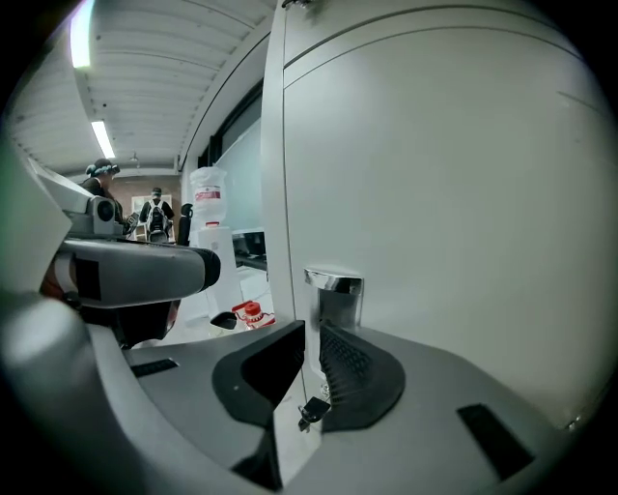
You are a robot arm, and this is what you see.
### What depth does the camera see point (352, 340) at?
71 millimeters.

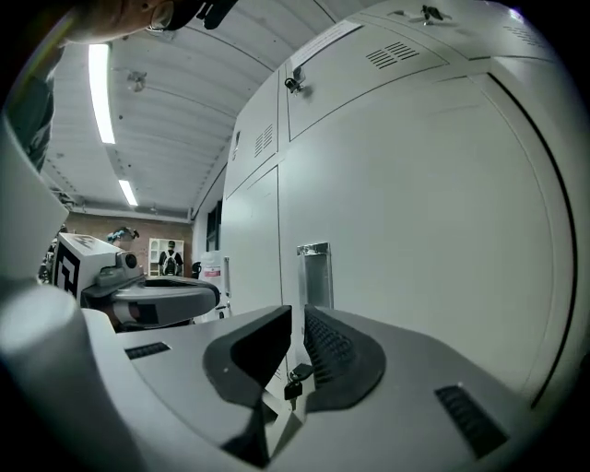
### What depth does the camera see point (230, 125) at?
1394 millimeters.

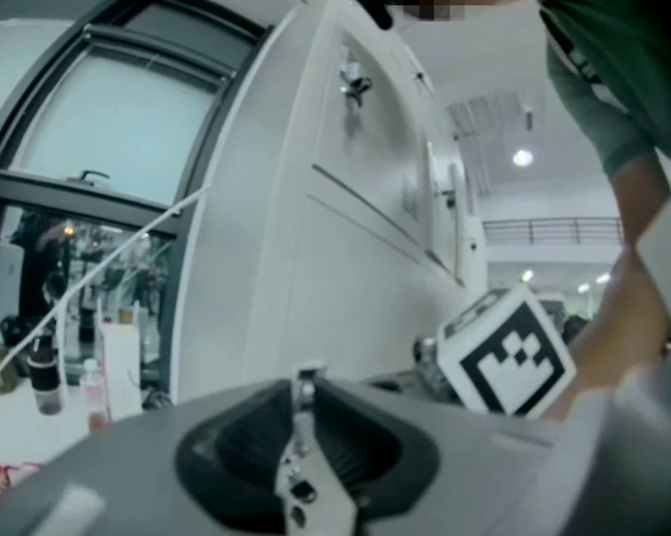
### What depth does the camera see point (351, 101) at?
223 millimeters.

